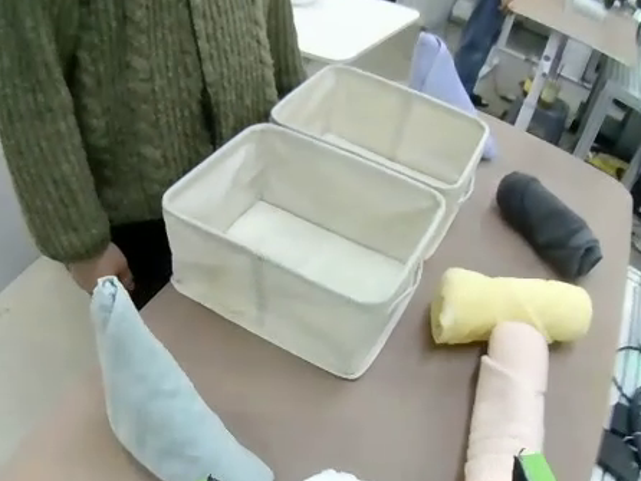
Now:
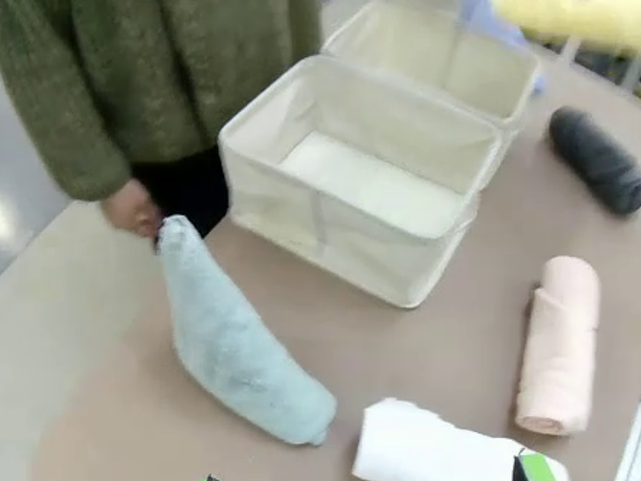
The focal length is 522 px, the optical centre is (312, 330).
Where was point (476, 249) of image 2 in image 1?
[421, 318]
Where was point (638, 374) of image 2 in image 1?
[592, 436]
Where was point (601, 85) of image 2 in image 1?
[550, 151]
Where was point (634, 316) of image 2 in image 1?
[586, 379]
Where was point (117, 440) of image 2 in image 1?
out of view
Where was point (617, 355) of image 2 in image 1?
[569, 419]
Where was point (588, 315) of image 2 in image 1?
[537, 379]
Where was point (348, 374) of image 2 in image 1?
[288, 446]
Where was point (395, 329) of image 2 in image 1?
[337, 400]
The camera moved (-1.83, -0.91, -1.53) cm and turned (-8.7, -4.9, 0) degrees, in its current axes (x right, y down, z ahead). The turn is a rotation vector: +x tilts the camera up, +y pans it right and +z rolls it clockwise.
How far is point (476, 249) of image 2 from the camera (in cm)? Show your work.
Match in image 1: (421, 318)
Lens distortion: too large to triangulate
Depth: about 67.1 cm
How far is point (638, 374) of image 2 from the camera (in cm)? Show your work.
Match in image 1: (592, 436)
Lens distortion: too large to triangulate
Depth: about 59.7 cm
